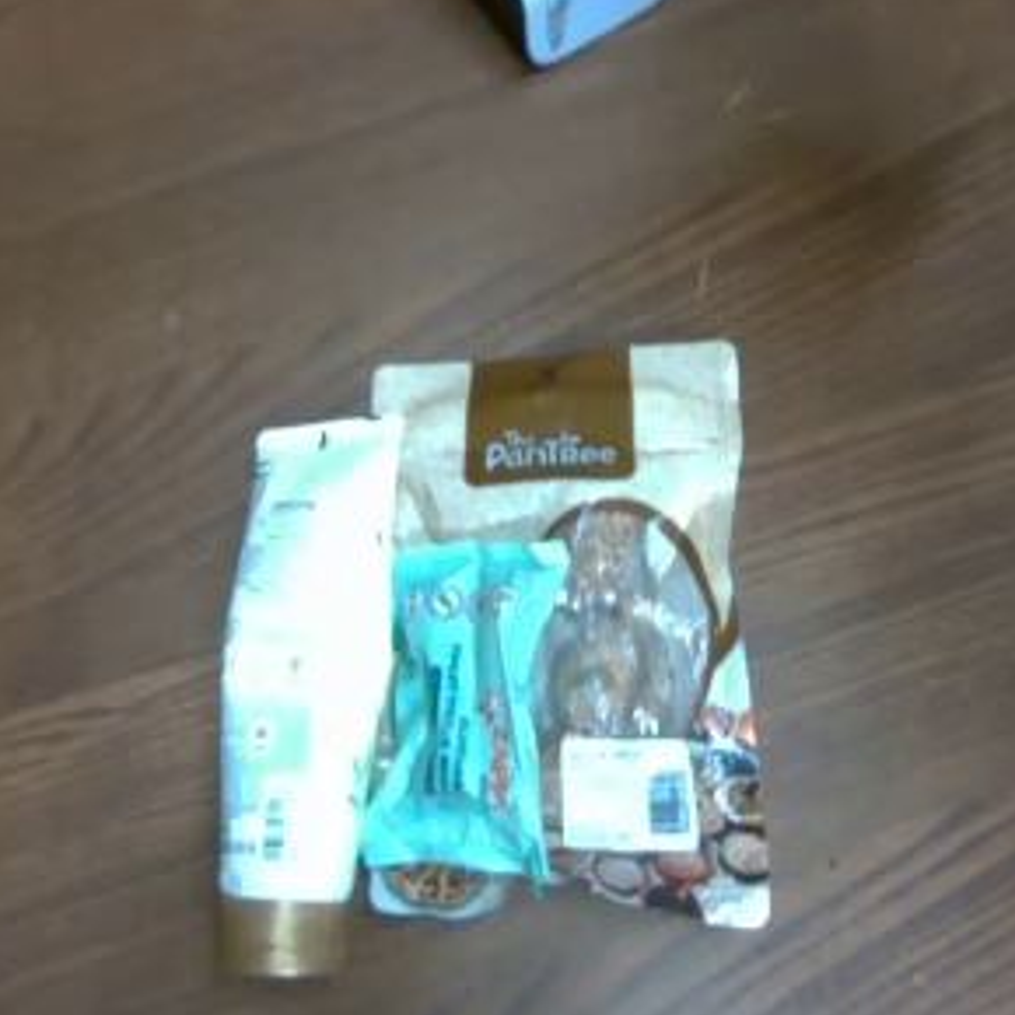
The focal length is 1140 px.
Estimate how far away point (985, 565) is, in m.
0.486
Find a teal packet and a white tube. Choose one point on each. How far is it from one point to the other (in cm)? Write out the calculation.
Teal packet: at (453, 813), depth ≈ 42.0 cm
White tube: at (306, 631), depth ≈ 44.6 cm
Difference in the image plane ≈ 8.6 cm
Depth difference = 44.6 - 42.0 = 2.6 cm
Total distance = √(difference in the image plane² + depth difference²) = √(8.6² + 2.6²) = 9.0 cm
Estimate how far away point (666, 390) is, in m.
0.473
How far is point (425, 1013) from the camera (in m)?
0.439
